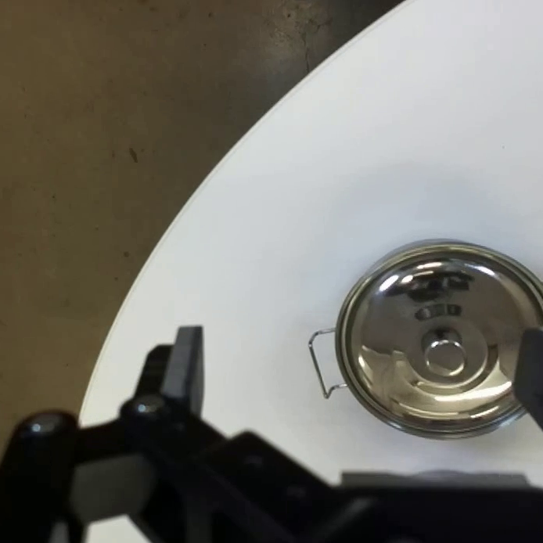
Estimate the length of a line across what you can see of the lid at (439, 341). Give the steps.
True size ≈ 10.0 cm
Endpoints: (400, 428), (483, 247)
Size in pixels = √((483 − 400)² + (428 − 247)²) = 199 px
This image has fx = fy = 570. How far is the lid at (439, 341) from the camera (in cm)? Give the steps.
Depth = focal length × true size / size in pixels = 570 × 10.0 / 199 = 28.6 cm
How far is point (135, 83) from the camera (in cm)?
119.5
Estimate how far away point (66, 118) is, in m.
1.254
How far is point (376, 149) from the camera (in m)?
0.296
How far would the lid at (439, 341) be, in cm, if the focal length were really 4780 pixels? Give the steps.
Depth = focal length × true size / size in pixels = 4780 × 10.0 / 199 = 240.2 cm
